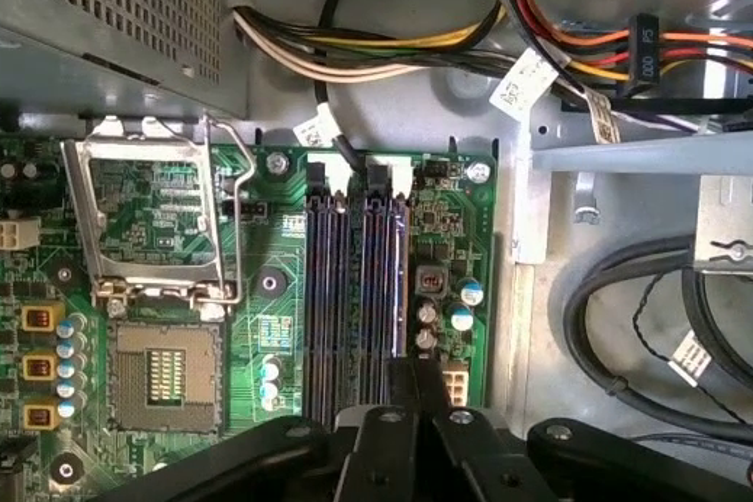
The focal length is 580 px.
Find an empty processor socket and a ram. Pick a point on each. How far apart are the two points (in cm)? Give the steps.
Empty processor socket: pixel (163, 373), depth ≈ 21.1 cm
Ram: pixel (401, 264), depth ≈ 19.8 cm
Offset in the image plane ≈ 9.7 cm
Depth offset = 21.1 − 19.8 = 1.3 cm
Straight-line distance = √(offset in the image plane² + depth offset²) = √(9.7² + 1.3²) = 9.8 cm
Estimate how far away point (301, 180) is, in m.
0.206
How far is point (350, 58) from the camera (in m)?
0.199
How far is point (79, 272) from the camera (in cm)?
20.8
